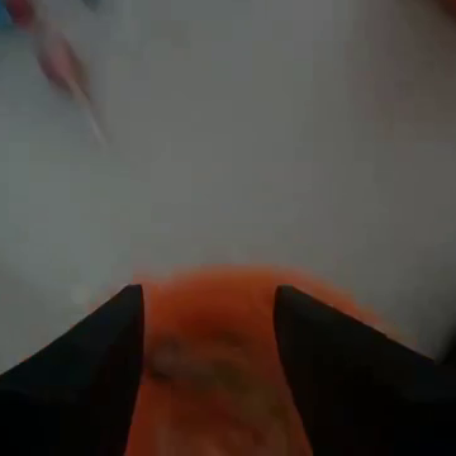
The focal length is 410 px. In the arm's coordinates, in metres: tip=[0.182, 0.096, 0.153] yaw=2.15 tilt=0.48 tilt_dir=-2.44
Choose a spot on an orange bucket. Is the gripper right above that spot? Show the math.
Orange bucket: pixel (212, 332)
Where the gripper would land: (205, 287)
Offset right in the image ≈ 0.003 m
Offset up in the image ≈ -0.028 m
Image right, in the arm's axes = (cos(yaw), sin(yaw)) = (cos(2.15), sin(2.15)) = (-0.547, 0.837)
Image up, in the arm's axes = (-sin(yaw), cos(yaw)) = (-0.837, -0.547)
Move = offset right × image right + offset up × image up = 0.003 × (-0.547, 0.837) + (-0.028) × (-0.837, -0.547) = (0.022, 0.018) m
New position = tip + move = (0.182, 0.096) + (0.022, 0.018) = (0.204, 0.114) m
Length of the move = √(0.022² + 0.018²) = 0.028 m
Lined up (within 0.02 m)? 0.028 ≥ 0.02, so no
